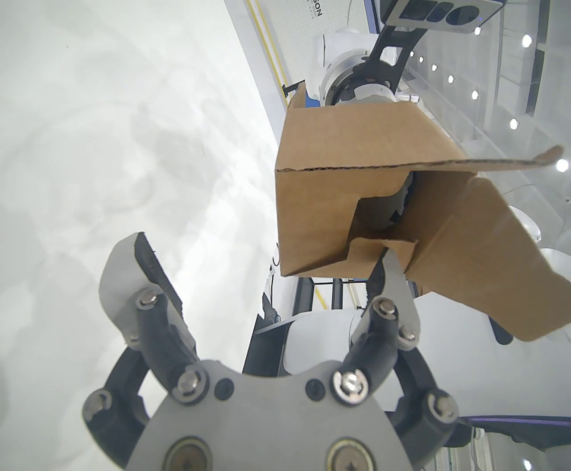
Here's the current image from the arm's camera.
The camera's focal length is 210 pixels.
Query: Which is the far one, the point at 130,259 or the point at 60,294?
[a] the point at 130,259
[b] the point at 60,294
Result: [b]
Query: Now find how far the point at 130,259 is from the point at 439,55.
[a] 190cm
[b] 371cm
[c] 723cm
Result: [c]
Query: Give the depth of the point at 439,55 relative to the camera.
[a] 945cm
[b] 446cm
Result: [b]
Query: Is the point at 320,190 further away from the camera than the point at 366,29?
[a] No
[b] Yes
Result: [a]
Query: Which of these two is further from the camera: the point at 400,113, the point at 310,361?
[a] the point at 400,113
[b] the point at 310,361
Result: [b]
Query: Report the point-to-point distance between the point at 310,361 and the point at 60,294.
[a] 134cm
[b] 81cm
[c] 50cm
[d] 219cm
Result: [c]
